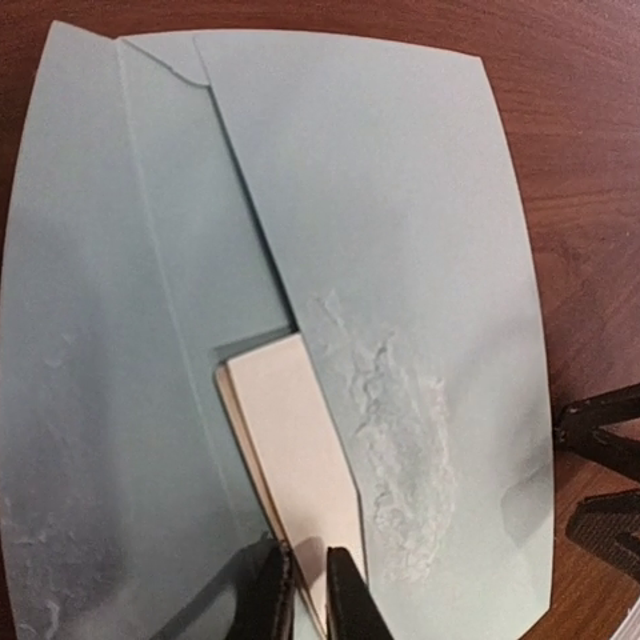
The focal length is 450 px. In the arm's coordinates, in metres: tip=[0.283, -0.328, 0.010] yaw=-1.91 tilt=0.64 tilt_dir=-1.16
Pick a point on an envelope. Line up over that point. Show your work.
Envelope: pixel (228, 192)
Going straight down, the gripper lands at: (306, 561)
Error right in the image ≈ -0.018 m
Error up in the image ≈ 0.081 m
Image right, in the arm's axes = (cos(yaw), sin(yaw)) = (cos(-1.91), sin(-1.91)) = (-0.333, -0.943)
Image up, in the arm's axes = (-sin(yaw), cos(yaw)) = (0.943, -0.333)
Move = error right × image right + error up × image up = -0.018 × (-0.333, -0.943) + 0.081 × (0.943, -0.333) = (0.082, -0.010) m
New position = tip + move = (0.283, -0.328) + (0.082, -0.010) = (0.365, -0.338) m
Length of the move = √(0.082² + (-0.010)²) = 0.083 m
Lined up before the move (within 0.02 m)? 0.083 ≥ 0.02, so no
